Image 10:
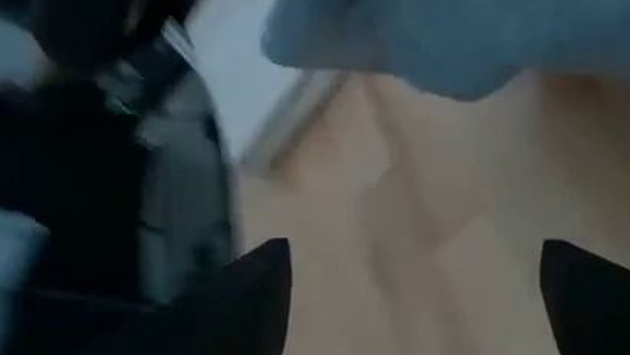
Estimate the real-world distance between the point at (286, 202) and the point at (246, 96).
about 11.9 centimeters
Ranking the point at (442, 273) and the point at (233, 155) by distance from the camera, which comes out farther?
the point at (233, 155)
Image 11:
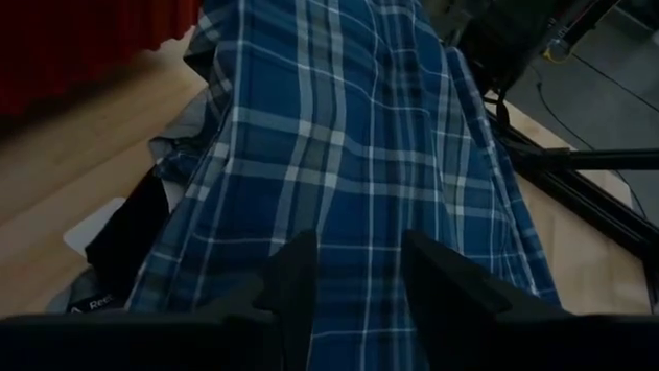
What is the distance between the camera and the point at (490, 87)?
about 45.7 centimeters
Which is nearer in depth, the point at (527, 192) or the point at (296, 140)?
the point at (296, 140)
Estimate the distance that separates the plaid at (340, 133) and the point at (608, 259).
about 50.9 centimeters
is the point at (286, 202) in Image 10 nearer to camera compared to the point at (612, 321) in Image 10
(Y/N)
N
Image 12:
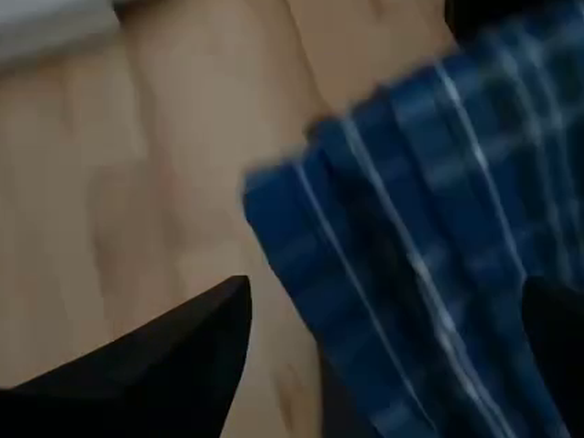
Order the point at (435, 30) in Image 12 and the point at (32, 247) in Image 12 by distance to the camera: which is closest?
the point at (32, 247) in Image 12
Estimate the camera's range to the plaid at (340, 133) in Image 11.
about 15.7 centimeters
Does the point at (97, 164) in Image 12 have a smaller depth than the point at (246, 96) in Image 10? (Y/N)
Y
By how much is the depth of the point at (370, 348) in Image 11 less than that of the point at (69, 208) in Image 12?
18.9 centimeters
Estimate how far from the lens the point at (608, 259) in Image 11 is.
about 46.4 centimeters
